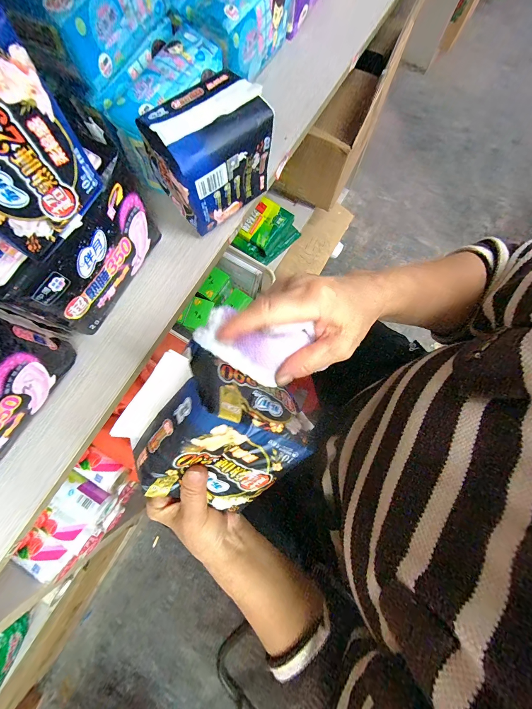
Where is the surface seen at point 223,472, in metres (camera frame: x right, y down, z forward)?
(-0.036, 0.100, 0.241)

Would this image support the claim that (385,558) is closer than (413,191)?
Yes

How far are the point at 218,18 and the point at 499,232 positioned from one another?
144.5cm

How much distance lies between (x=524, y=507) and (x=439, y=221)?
142.6 cm

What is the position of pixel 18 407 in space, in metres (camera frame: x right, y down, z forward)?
(-0.246, 0.052, 0.280)

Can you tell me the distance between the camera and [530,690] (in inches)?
4.82

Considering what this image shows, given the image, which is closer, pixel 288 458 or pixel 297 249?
pixel 288 458

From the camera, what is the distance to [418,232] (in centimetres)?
123.8

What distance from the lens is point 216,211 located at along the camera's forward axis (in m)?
0.34

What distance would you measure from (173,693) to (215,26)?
1.47 meters

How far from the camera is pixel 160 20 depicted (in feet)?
1.08

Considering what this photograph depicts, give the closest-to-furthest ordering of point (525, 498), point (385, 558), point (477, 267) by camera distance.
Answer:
point (525, 498) → point (385, 558) → point (477, 267)

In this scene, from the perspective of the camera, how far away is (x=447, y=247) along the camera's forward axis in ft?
3.96

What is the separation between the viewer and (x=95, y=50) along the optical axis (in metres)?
0.27

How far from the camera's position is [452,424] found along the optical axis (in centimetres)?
21.1

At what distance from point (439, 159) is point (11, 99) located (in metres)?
1.75

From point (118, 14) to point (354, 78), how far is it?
47.9 centimetres

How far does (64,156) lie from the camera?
19.6 cm

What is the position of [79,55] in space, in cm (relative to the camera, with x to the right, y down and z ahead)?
(-17.6, -28.2, 26.6)

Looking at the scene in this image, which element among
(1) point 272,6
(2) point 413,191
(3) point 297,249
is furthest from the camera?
(2) point 413,191

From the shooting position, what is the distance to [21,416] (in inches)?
11.45

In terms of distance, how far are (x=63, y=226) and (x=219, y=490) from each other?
251 millimetres

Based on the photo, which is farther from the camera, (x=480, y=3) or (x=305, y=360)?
(x=480, y=3)
